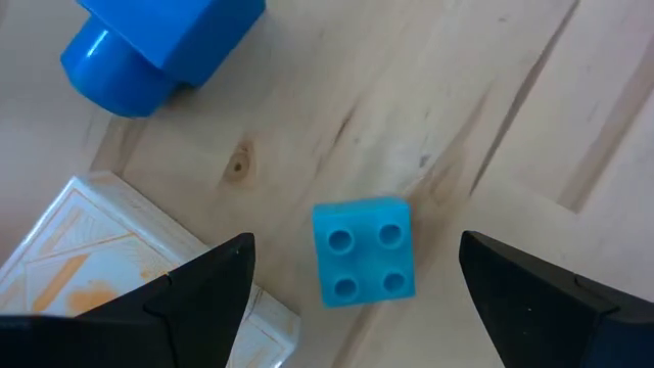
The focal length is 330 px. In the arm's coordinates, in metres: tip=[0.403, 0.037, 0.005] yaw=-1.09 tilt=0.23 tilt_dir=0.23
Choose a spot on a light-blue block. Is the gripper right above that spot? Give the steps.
Light-blue block: pixel (363, 251)
Going straight down, the gripper lands at: (360, 244)
Error right in the picture ≈ 0.000 m
Error up in the picture ≈ -0.002 m
Picture right, in the arm's axes = (cos(yaw), sin(yaw)) = (cos(-1.09), sin(-1.09)) = (0.462, -0.887)
Picture up, in the arm's axes = (-sin(yaw), cos(yaw)) = (0.887, 0.462)
Move = error right * picture right + error up * picture up = 0.000 * (0.462, -0.887) + (-0.002) * (0.887, 0.462) = (-0.002, -0.001) m
Goal = tip + move = (0.403, 0.037) + (-0.002, -0.001) = (0.401, 0.036) m
Distance to move = sqrt((-0.002)^2 + (-0.001)^2) = 0.002 m
Lined up (within 0.02 m)? 0.002 < 0.02, so yes
